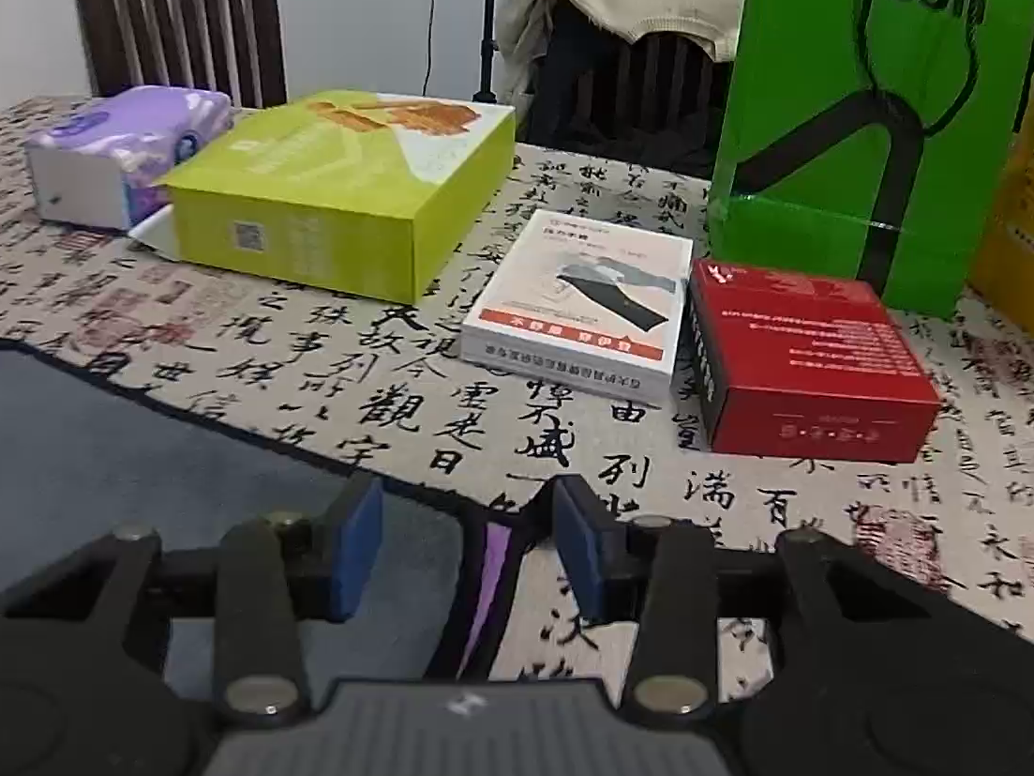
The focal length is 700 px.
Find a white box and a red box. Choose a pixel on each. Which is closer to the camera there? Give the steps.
White box: at (585, 301), depth ≈ 32.7 cm
Red box: at (805, 372), depth ≈ 26.8 cm
Depths: 26.8 < 32.7
Closer: red box
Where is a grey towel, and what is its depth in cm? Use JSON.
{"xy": [27, 475], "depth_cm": 23.0}
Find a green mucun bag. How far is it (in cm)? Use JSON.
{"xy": [876, 71], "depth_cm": 31.5}
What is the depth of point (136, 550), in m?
0.08
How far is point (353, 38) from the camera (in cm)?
140.0
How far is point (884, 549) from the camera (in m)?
0.23
